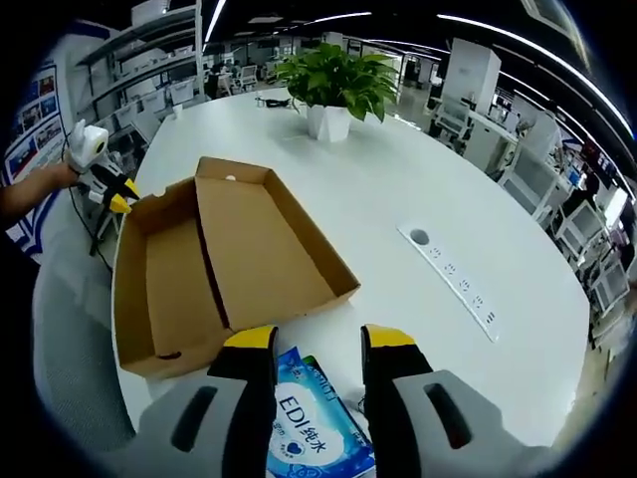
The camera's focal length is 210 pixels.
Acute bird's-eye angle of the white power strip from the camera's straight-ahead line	33 degrees
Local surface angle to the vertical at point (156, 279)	89 degrees
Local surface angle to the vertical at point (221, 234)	58 degrees
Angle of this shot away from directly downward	40 degrees
